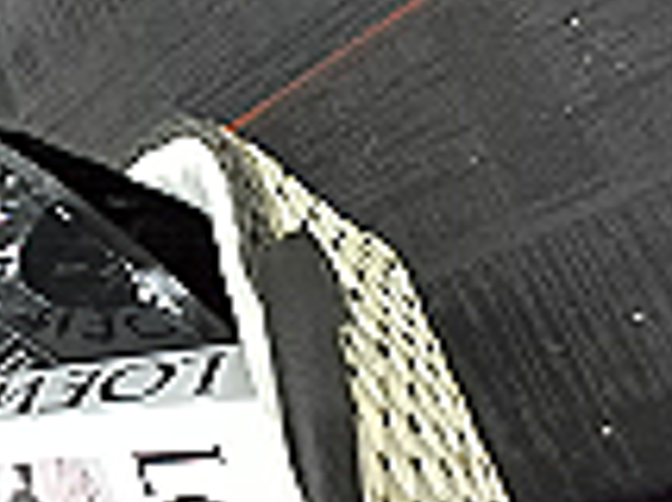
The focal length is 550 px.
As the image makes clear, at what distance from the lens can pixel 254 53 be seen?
617 millimetres

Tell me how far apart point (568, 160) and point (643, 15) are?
0.121 metres

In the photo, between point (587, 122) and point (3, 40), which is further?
point (3, 40)

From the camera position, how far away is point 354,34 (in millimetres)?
578

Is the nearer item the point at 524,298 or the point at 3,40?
the point at 524,298

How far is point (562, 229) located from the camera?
509 mm

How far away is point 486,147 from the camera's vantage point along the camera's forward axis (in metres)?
0.532

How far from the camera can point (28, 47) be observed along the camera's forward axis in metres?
0.745

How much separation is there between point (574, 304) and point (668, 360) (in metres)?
0.078

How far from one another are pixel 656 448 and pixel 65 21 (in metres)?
0.821

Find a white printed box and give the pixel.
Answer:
[47,448]

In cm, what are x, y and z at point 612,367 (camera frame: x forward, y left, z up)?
(49.3, -22.5, -9.7)

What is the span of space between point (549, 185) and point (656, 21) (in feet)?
0.472

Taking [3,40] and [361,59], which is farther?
[3,40]

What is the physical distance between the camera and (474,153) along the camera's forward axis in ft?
1.759

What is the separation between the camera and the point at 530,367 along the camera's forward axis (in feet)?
1.692

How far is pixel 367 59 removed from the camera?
1.879 ft

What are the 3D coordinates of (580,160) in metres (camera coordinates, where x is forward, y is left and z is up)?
(0.505, -0.202, 0.076)
